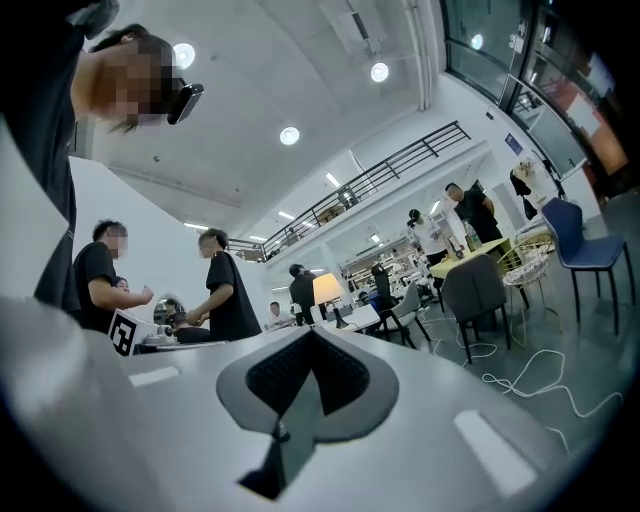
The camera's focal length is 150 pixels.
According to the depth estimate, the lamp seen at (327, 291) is 90 cm from the camera.
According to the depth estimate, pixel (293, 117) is 335 cm from the camera.
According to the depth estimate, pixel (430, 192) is 328 cm from the camera.
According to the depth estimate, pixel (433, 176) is 275 cm from the camera.
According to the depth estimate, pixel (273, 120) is 332 cm from the camera.
